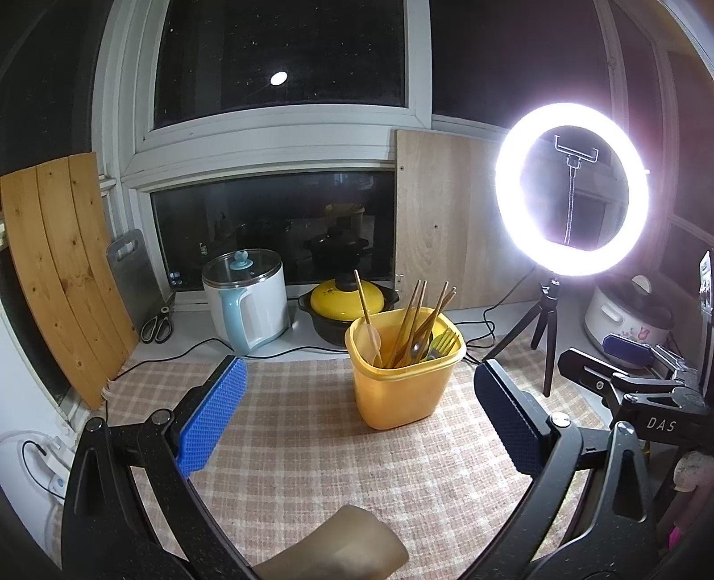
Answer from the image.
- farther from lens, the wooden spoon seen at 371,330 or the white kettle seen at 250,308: the white kettle
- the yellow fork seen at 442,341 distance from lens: 14.3 in
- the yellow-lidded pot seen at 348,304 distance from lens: 19.8 in
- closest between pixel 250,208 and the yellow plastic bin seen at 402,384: the yellow plastic bin seen at 402,384
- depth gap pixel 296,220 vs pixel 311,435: 11.4 in
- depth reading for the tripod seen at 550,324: 14.9 in
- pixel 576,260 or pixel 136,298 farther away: pixel 136,298
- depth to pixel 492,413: 3.3 in
